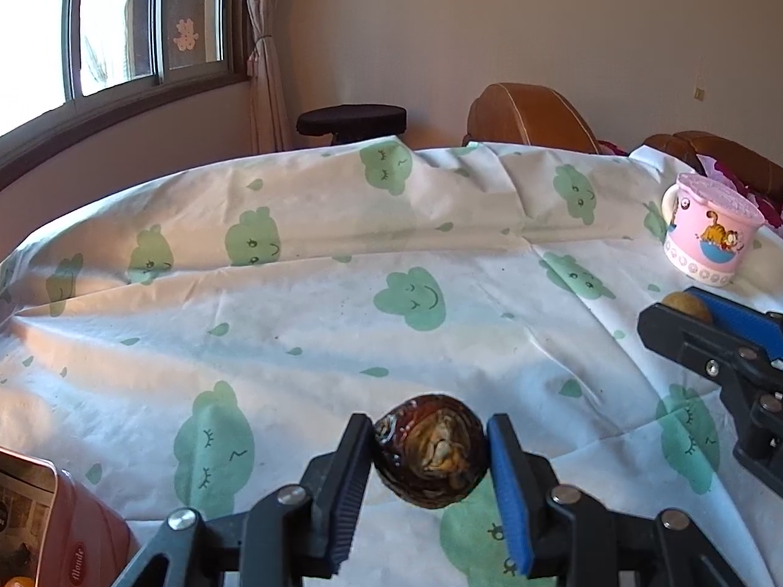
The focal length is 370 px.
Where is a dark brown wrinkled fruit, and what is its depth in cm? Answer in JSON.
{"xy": [430, 457], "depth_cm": 10.1}
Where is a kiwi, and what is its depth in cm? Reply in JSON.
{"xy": [690, 305], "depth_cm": 12.1}
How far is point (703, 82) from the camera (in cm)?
162.7
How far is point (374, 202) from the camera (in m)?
0.278
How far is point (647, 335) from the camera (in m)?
0.125
